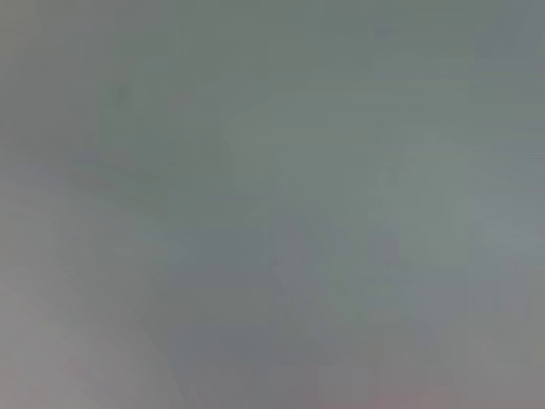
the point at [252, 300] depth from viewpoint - 20.3 cm.
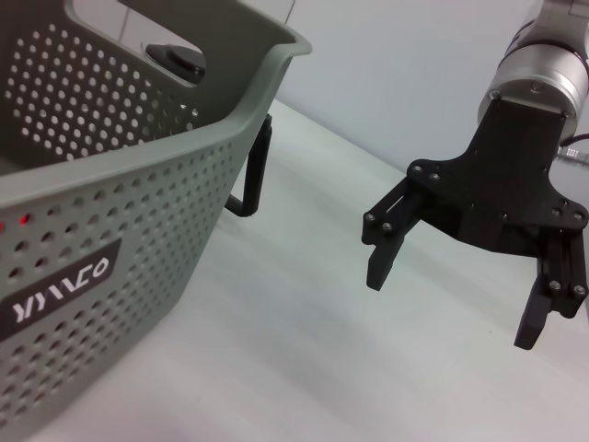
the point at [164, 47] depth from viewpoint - 45.6 cm.
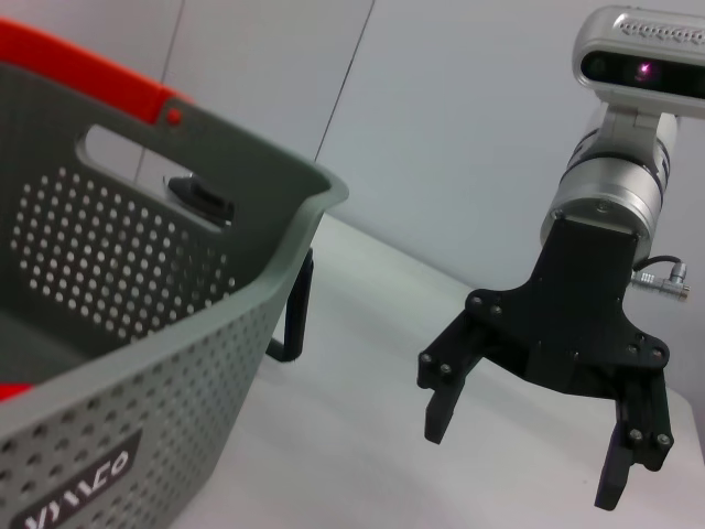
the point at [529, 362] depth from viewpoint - 37.4 cm.
